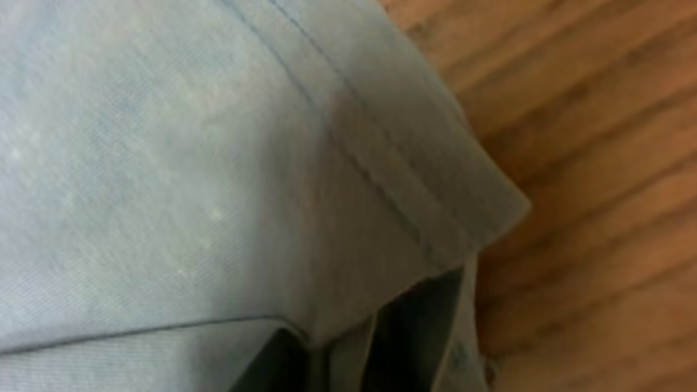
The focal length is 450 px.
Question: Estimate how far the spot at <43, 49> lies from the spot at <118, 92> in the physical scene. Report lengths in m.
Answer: About 0.022 meters, straight-line.

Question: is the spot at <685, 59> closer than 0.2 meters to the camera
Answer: Yes.

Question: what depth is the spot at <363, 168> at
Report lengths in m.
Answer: The spot at <363, 168> sits about 0.093 meters away.

